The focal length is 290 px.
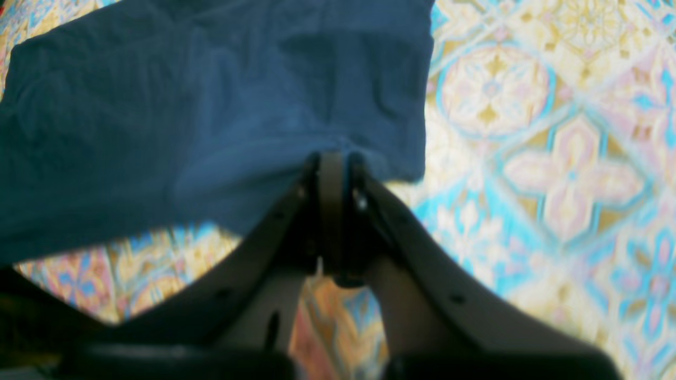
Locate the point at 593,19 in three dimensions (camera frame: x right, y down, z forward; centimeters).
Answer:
(19.9, -13.4, 22.3)

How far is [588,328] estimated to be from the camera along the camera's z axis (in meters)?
0.185

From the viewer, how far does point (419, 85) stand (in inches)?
9.03

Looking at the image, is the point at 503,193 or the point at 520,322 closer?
the point at 520,322

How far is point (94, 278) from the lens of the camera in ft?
0.999

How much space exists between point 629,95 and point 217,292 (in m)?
0.291

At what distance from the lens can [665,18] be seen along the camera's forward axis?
0.209 metres

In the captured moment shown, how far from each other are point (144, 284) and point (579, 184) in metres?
0.383

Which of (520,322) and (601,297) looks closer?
(520,322)

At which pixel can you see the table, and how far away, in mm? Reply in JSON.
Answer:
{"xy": [555, 158], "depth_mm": 210}

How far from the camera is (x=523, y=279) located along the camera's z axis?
0.657 feet

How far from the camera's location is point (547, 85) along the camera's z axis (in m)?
0.222

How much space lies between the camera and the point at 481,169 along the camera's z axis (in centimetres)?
22.2

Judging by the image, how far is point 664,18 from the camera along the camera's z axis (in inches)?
8.23

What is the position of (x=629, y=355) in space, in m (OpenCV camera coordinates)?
(0.182, 0.103, 0.176)

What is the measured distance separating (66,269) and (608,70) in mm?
545

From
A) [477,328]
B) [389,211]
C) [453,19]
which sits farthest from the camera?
[453,19]

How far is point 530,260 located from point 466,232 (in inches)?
1.78
